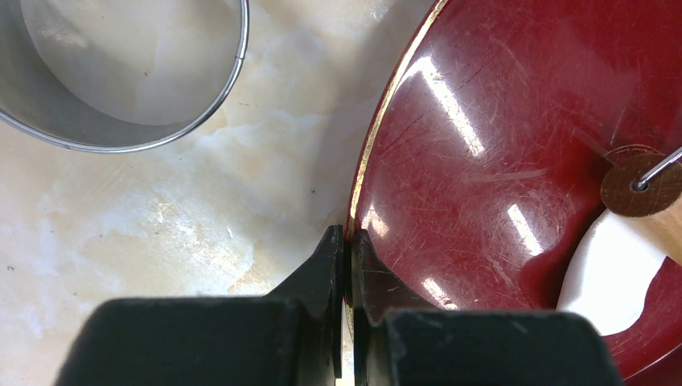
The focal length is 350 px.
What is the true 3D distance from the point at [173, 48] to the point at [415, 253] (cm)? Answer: 12.5cm.
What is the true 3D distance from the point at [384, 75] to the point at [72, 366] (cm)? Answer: 12.8cm.
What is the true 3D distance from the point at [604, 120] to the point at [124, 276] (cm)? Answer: 22.0cm.
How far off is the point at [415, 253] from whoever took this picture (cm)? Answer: 15.8cm.
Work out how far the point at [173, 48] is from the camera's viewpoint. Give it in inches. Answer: 4.6in.
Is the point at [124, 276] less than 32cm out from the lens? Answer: Yes.
